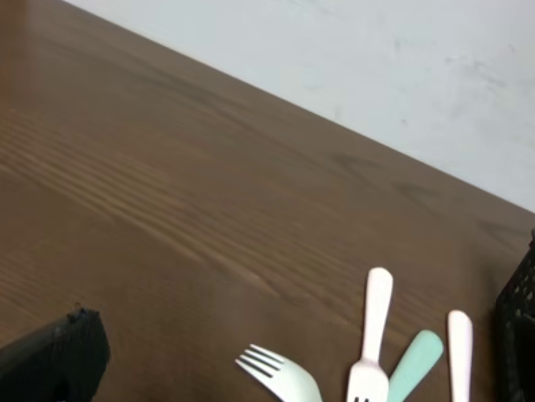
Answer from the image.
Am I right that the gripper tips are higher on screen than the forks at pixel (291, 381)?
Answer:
yes
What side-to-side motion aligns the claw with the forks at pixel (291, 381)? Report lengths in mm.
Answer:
left: 9
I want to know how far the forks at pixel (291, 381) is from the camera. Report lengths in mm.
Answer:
278
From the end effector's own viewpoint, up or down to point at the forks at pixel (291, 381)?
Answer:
down
